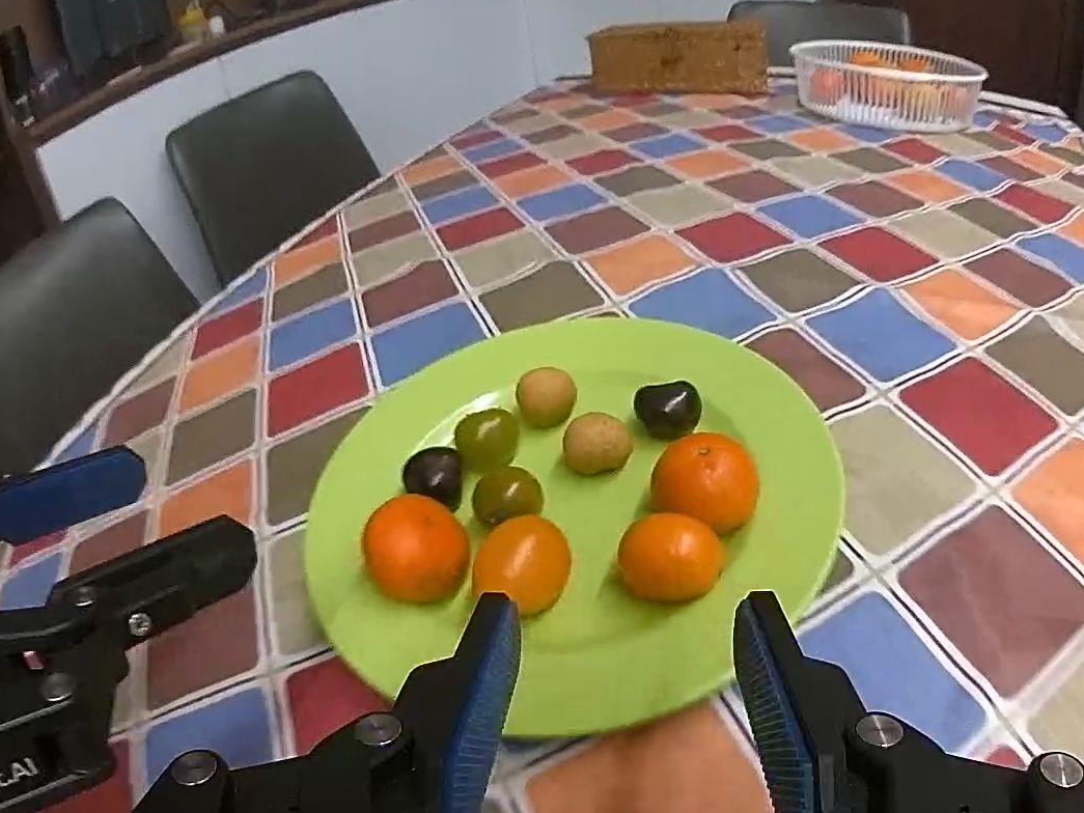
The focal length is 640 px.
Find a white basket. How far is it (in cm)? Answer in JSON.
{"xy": [937, 99], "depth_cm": 63.3}
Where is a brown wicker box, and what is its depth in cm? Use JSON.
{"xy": [655, 56], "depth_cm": 79.3}
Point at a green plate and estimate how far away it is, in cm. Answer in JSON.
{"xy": [608, 661], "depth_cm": 19.8}
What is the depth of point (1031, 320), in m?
0.34
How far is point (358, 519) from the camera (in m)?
0.25
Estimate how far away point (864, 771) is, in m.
0.07
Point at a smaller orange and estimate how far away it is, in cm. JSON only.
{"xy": [522, 562], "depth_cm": 21.2}
